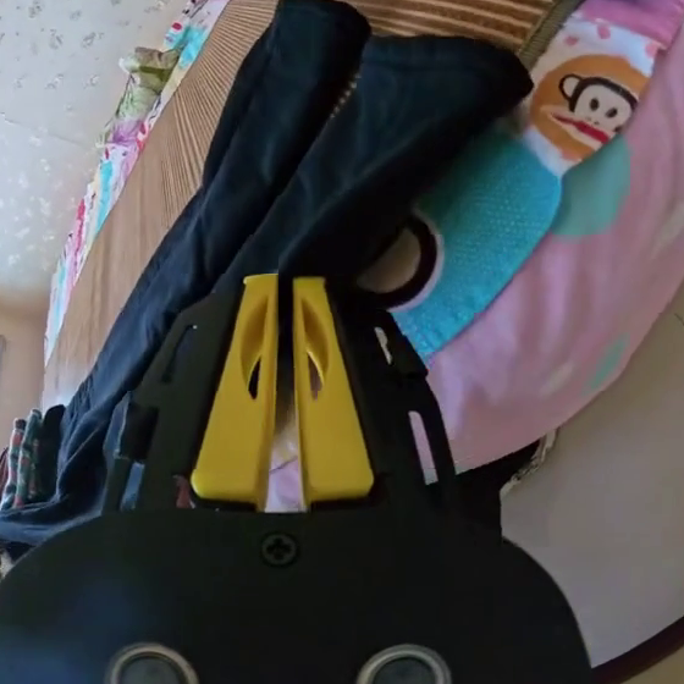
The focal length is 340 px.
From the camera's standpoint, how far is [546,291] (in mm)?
142

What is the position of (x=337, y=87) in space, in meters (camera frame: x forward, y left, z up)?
(0.211, -0.004, 0.187)

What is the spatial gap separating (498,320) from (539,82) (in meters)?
0.12

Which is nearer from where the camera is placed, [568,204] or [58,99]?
[568,204]

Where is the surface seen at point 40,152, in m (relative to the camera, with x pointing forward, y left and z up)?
(1.040, 1.423, 0.871)

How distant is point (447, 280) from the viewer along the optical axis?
16.6 centimetres

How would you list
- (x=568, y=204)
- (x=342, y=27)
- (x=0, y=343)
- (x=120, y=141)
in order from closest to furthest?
(x=568, y=204) → (x=342, y=27) → (x=120, y=141) → (x=0, y=343)

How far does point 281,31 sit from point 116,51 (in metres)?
1.46

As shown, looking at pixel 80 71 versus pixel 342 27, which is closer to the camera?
pixel 342 27

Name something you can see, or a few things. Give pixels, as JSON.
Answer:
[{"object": "black long sleeve", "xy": [303, 176]}]

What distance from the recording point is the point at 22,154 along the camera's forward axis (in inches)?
39.13

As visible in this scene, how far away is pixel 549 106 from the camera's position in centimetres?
12.4

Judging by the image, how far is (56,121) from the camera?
0.98m

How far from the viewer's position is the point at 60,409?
2.337 ft

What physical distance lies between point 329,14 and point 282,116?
9.4 centimetres

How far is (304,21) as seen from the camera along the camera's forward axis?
198mm

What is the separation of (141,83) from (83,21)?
0.67m

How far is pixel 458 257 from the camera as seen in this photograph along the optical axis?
6.39 inches
